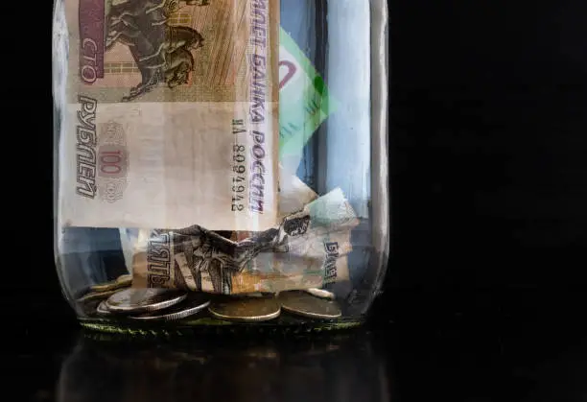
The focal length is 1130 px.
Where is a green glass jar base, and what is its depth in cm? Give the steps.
Pixel: (215, 327)
Opposite edges: (82, 325), (363, 321)
Apparent size = sqrt((363 - 82)^2 + (325 - 321)^2) = 281 px
Physical size: about 8.7 cm
Depth = focal length * physical size / apparent size = 1130 * 8.7 / 281 = 35.0 cm
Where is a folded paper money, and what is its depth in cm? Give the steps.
Pixel: (251, 256)
Opposite edges: (132, 271), (349, 239)
Apparent size = sqrt((349 - 132)^2 + (271 - 239)^2) = 219 px
Physical size: about 6.8 cm
Depth = focal length * physical size / apparent size = 1130 * 6.8 / 219 = 35.1 cm
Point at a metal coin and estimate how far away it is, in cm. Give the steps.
Pixel: (144, 299)
Opposite edges: (106, 303), (186, 295)
Apparent size = sqrt((186 - 106)^2 + (303 - 295)^2) = 80 px
Physical size: about 2.5 cm
Depth = focal length * physical size / apparent size = 1130 * 2.5 / 80 = 35.3 cm
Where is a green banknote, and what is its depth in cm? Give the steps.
Pixel: (299, 98)
Opposite edges: (282, 28), (300, 157)
Apparent size = sqrt((300 - 282)^2 + (157 - 28)^2) = 130 px
Physical size: about 4.3 cm
Depth = focal length * physical size / apparent size = 1130 * 4.3 / 130 = 37.4 cm
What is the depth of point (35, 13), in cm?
46.3
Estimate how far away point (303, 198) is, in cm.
36.4
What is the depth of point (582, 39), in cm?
45.5
